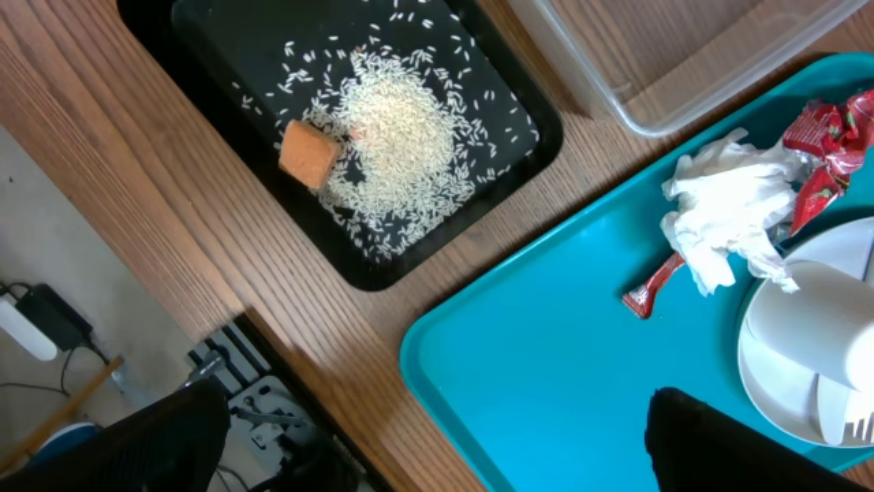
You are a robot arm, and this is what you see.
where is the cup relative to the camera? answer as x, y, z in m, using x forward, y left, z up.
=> (0.290, -0.247, -0.050)
